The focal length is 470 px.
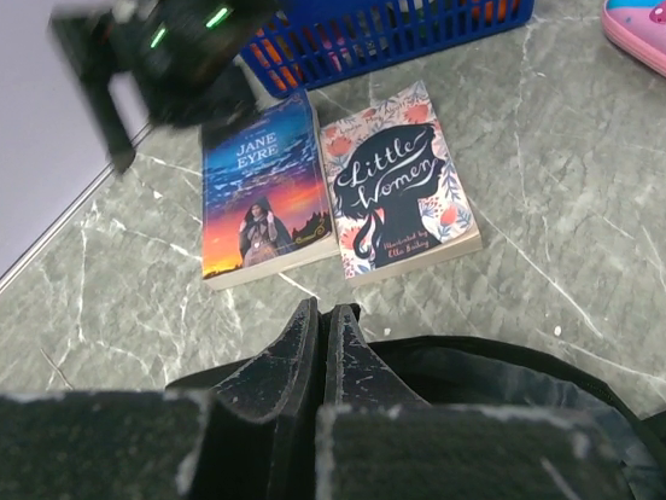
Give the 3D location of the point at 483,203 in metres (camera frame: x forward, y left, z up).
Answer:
(0.453, -0.146, 0.045)

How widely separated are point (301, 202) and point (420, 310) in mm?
165

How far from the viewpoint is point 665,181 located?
40.6 centimetres

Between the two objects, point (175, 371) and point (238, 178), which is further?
point (238, 178)

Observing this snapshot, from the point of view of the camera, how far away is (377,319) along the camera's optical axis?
432 millimetres

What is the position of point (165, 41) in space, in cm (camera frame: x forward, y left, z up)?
(29.2, 10.2, 12.7)

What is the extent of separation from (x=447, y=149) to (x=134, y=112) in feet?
1.532

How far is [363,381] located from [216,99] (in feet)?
1.074

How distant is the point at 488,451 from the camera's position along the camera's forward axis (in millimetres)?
31

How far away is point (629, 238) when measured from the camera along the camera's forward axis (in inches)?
15.47

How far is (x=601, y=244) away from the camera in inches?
15.67

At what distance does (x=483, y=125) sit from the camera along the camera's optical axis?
49.9 centimetres

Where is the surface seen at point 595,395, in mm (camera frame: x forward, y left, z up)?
(258, -148, -82)

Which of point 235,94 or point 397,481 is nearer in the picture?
point 397,481

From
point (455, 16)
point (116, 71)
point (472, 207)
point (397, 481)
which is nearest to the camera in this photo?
point (397, 481)

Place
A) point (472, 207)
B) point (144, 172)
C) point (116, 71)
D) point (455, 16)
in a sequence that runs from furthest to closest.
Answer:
point (144, 172) > point (455, 16) > point (472, 207) > point (116, 71)

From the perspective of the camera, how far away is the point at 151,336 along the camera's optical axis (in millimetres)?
503

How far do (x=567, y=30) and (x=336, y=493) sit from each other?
0.620 meters

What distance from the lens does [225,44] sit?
0.283 meters

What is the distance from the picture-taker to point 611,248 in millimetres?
394

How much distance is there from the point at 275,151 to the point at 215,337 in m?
0.213

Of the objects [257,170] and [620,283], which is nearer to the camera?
[620,283]

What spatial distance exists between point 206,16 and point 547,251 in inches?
12.82
